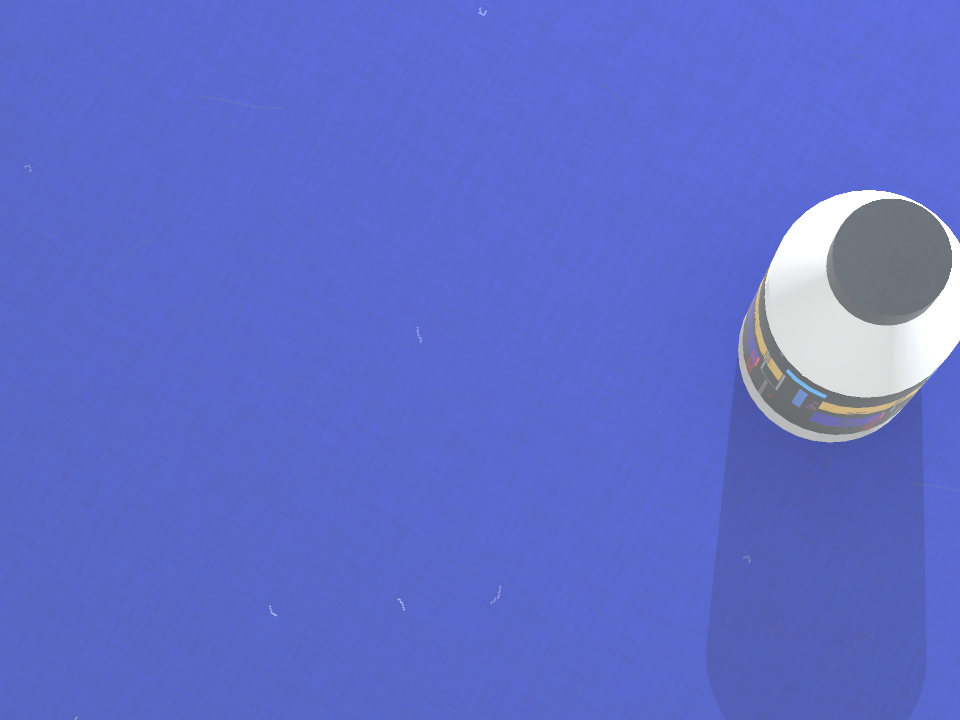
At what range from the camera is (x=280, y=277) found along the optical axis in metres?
0.913

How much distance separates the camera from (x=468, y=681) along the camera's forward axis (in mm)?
893

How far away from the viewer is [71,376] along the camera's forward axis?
2.977 ft

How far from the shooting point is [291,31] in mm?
926

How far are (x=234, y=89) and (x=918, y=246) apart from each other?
0.237 meters

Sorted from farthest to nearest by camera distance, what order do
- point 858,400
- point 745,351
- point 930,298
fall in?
point 745,351, point 858,400, point 930,298

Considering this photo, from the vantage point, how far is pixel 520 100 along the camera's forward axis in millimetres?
923

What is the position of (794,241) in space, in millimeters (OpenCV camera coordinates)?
(82, -31, 815)

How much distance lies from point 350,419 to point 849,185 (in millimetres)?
162

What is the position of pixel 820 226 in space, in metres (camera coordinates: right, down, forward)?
(0.088, -0.035, 0.809)

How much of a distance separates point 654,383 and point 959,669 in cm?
12.0

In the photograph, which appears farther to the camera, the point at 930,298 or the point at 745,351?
the point at 745,351

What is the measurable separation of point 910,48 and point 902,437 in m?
0.117

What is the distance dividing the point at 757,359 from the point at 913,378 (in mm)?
66

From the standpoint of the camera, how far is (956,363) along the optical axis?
0.910m

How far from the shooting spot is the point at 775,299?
0.816 meters

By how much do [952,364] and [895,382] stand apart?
0.102 m

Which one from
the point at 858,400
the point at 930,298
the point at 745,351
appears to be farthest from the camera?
the point at 745,351

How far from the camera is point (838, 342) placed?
803 mm

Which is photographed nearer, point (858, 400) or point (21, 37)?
point (858, 400)

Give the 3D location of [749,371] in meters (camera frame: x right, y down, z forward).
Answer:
(0.077, 0.003, 0.890)

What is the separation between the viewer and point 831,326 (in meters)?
0.800

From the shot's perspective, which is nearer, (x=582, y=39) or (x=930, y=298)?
(x=930, y=298)
